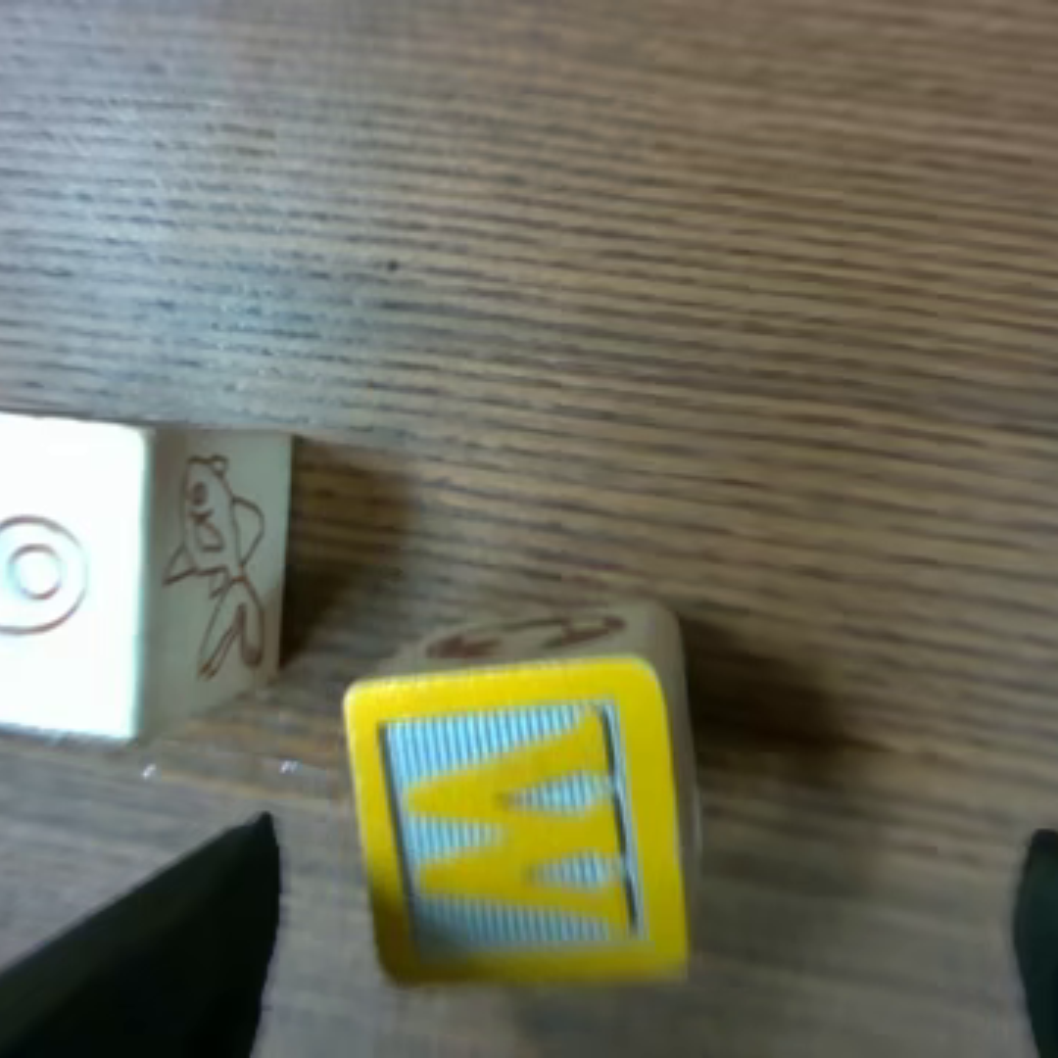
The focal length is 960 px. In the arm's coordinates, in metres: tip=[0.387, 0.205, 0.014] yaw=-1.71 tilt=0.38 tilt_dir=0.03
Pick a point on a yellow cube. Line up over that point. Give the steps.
Yellow cube: pixel (521, 750)
Going straight down, the gripper lands at: (644, 875)
Gap right in the picture ≈ -0.010 m
Gap up in the picture ≈ 0.016 m
Picture right, in the arm's axes = (cos(yaw), sin(yaw)) = (cos(-1.71), sin(-1.71)) = (-0.139, -0.990)
Picture up, in the arm's axes = (-sin(yaw), cos(yaw)) = (0.990, -0.139)
Move = gap right × picture right + gap up × picture up = -0.010 × (-0.139, -0.990) + 0.016 × (0.990, -0.139) = (0.017, 0.008) m
New position = tip + move = (0.387, 0.205) + (0.017, 0.008) = (0.404, 0.213) m
Length of the move = √(0.017² + 0.008²) = 0.019 m
Lined up already (within 0.02 m)? 0.019 < 0.02, so yes
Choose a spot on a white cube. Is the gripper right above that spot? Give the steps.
White cube: pixel (72, 606)
Going straight down, the gripper lands at: (644, 875)
Gap right in the picture ≈ -0.053 m
Gap up in the picture ≈ 0.027 m
Picture right, in the arm's axes = (cos(yaw), sin(yaw)) = (cos(-1.71), sin(-1.71)) = (-0.139, -0.990)
Picture up, in the arm's axes = (-sin(yaw), cos(yaw)) = (0.990, -0.139)
Move = gap right × picture right + gap up × picture up = -0.053 × (-0.139, -0.990) + 0.027 × (0.990, -0.139) = (0.034, 0.049) m
New position = tip + move = (0.387, 0.205) + (0.034, 0.049) = (0.421, 0.254) m
Length of the move = √(0.034² + 0.049²) = 0.060 m
Lined up (within 0.02 m)? 0.060 ≥ 0.02, so no
